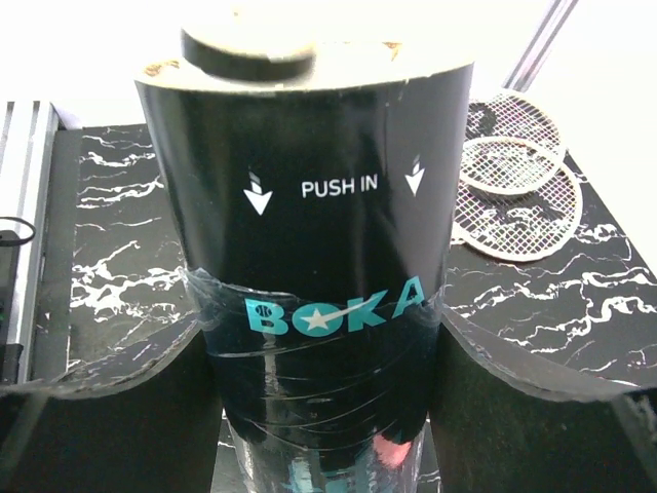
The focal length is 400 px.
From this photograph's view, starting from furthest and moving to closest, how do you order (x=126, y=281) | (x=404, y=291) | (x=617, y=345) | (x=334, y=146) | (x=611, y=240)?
(x=611, y=240) → (x=617, y=345) → (x=126, y=281) → (x=404, y=291) → (x=334, y=146)

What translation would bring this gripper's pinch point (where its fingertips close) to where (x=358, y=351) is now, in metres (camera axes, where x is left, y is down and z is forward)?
(-0.007, 0.002, -0.062)

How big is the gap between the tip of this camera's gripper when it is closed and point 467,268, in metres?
0.38

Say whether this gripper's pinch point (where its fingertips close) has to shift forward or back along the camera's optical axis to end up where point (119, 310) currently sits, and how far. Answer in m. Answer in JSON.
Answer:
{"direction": "forward", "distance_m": 0.258}

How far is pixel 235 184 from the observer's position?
0.228ft

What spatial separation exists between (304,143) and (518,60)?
0.73 metres

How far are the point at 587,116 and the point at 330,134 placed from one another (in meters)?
0.67

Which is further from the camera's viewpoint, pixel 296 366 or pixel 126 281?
pixel 126 281

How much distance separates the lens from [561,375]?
73 mm

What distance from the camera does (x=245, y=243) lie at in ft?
0.25

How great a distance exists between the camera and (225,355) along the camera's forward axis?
3.45 inches

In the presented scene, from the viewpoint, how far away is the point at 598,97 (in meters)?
0.57

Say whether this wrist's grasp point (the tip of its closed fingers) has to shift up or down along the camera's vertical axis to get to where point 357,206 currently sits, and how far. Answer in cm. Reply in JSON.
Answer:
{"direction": "up", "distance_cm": 2.7}

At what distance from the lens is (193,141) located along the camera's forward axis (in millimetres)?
68

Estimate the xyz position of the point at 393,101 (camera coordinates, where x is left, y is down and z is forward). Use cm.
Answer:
(-1.0, -2.4, 6.5)

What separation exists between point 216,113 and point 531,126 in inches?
27.22

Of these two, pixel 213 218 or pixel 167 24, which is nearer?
pixel 213 218

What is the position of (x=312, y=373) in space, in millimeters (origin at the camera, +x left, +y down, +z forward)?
(4, 27, 88)

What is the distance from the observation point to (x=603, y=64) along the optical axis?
0.55 meters

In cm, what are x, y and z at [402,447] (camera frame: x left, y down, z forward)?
(-1.9, 5.3, 10.8)

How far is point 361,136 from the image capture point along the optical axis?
6.6 centimetres

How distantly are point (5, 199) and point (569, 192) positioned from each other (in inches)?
28.60

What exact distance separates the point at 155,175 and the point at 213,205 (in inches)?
18.79

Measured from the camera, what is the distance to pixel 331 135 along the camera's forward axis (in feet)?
0.21

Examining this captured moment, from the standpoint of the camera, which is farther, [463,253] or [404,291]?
[463,253]

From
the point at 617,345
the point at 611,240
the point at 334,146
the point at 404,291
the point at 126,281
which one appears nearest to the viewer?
the point at 334,146

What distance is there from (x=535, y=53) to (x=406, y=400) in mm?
712
